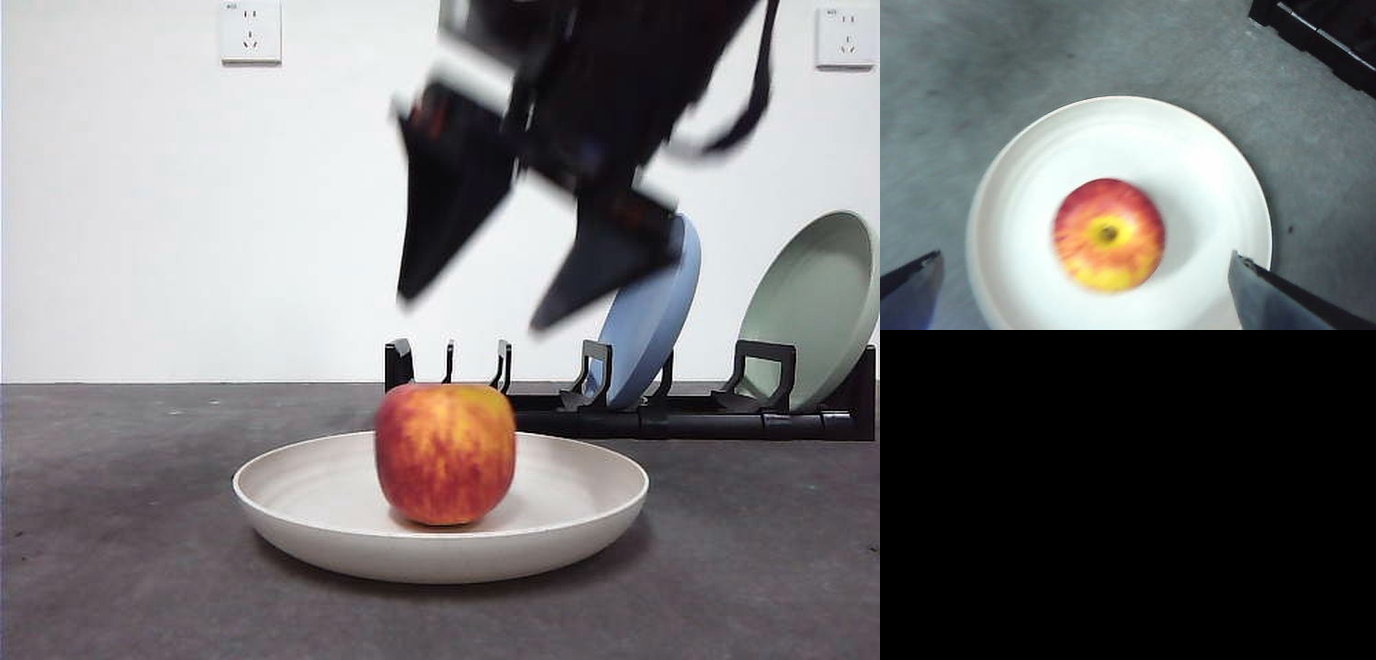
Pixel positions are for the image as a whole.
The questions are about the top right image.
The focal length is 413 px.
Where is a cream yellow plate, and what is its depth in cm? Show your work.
Pixel: (1199, 175)
Opposite edges: (967, 226), (1270, 258)
Span in pixels = √((1270 − 967)² + (258 − 226)²) = 305 px
Physical span ≈ 20.3 cm
Depth = focal length × physical span ÷ span in pixels = 413 × 20.3 ÷ 305 = 27.5 cm
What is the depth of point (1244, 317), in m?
0.12
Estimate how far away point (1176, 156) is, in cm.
29.8
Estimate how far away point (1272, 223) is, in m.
0.28
